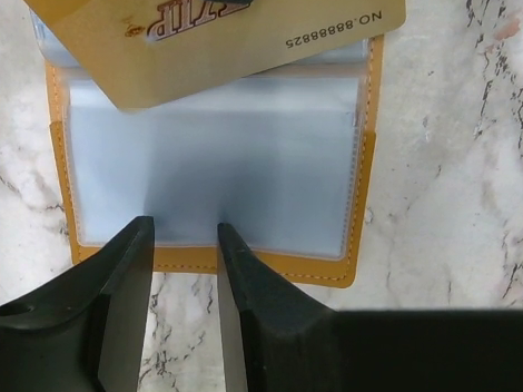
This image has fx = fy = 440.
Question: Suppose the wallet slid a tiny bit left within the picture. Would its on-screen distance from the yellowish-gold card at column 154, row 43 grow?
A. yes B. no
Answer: B

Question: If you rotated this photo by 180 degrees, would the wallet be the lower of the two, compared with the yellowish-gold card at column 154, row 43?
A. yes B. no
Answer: B

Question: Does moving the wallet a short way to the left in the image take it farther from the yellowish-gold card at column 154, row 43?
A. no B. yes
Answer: A

